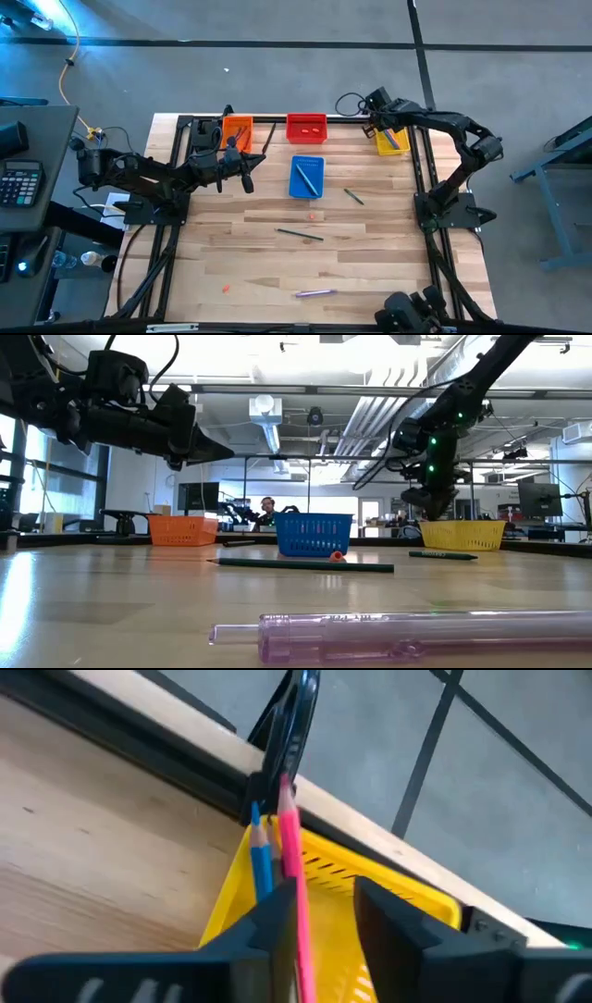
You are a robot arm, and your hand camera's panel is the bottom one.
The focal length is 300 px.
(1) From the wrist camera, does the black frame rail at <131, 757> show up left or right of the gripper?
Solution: left
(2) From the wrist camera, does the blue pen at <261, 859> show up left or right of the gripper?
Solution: left
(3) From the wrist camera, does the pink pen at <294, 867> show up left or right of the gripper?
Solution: left
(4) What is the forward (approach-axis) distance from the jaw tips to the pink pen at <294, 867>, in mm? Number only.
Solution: 11
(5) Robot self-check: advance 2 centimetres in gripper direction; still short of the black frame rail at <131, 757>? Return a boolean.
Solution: True
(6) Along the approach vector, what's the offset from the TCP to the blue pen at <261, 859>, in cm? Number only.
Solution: 1.1
